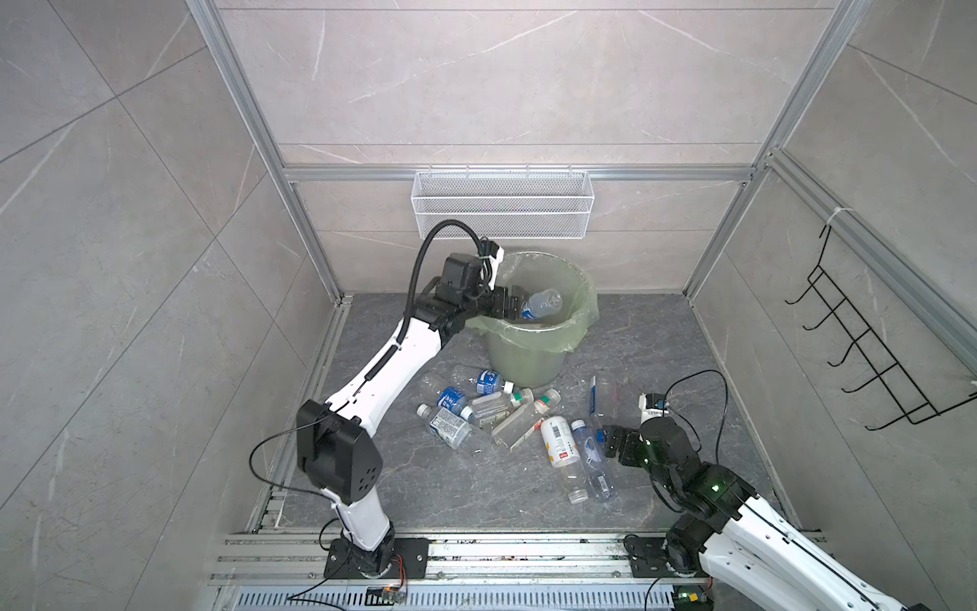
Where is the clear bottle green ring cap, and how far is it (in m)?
(487, 411), 0.902 m
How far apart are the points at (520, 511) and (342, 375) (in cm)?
59.8
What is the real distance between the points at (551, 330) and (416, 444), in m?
0.443
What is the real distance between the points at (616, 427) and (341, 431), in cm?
50.3
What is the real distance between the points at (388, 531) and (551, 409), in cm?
47.7
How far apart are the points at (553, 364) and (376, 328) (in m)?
0.568
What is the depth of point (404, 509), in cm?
81.8
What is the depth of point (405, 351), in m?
0.530
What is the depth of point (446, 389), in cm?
94.2
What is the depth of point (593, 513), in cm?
81.3
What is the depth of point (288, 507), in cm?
81.6
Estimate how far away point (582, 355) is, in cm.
107.7
